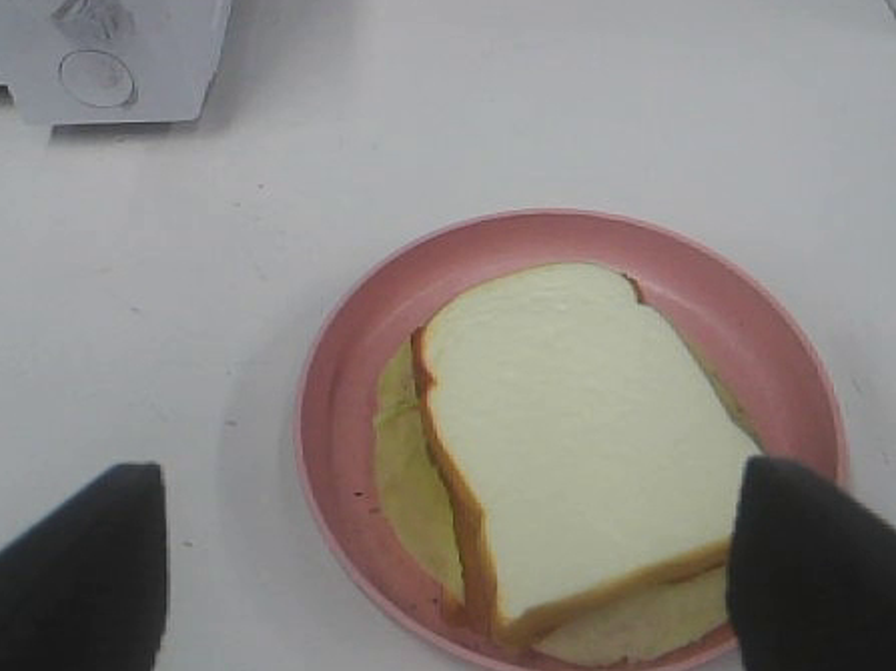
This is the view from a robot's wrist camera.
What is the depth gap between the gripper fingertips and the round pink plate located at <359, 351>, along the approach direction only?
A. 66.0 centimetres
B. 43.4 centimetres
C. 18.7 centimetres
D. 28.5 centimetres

D.

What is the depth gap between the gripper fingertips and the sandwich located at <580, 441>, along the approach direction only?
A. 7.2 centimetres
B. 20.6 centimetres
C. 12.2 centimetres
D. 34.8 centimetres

B.

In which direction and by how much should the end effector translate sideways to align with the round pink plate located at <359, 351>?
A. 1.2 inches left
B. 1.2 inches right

A.

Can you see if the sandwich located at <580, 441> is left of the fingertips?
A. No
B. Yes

A.

